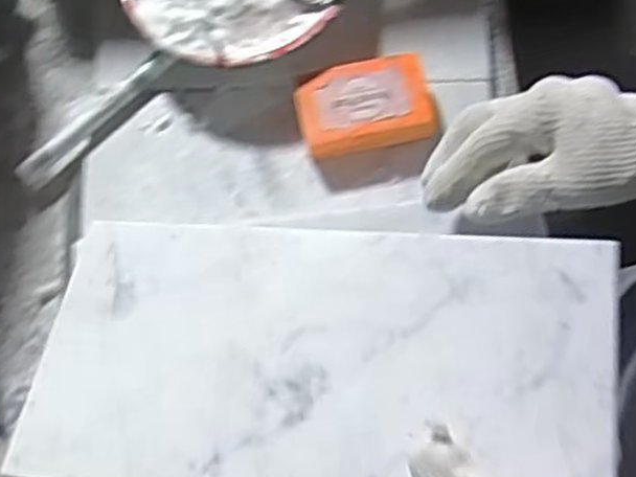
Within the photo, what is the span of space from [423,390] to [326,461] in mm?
57

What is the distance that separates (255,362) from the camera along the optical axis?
427mm

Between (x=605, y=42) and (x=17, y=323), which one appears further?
(x=605, y=42)

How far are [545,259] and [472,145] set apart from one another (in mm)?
76

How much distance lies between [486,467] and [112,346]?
8.25 inches

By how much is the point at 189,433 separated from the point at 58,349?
97 mm

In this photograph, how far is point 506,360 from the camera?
39.3cm

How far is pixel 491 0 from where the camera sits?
0.640 metres

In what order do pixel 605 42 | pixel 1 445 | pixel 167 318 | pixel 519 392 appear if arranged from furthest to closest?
pixel 605 42 > pixel 1 445 > pixel 167 318 > pixel 519 392

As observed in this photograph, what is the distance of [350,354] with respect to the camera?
1.365ft

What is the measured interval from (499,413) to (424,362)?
0.044 metres

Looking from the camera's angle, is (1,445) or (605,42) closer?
(1,445)

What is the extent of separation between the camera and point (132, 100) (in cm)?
60.5

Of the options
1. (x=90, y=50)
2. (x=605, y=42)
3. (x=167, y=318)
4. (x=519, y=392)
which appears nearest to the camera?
(x=519, y=392)

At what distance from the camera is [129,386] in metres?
0.436

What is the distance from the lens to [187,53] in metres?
0.573

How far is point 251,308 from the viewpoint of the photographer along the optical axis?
1.445 feet

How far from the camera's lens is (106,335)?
1.488 ft

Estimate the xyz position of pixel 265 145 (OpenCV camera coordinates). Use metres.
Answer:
(-0.039, -0.069, 0.595)

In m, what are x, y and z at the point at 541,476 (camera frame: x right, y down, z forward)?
(0.100, 0.105, 0.362)

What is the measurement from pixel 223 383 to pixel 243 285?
0.179 feet

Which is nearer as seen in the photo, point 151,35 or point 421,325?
point 421,325

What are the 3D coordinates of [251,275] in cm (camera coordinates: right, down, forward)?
(-3.6, 2.0, 44.7)
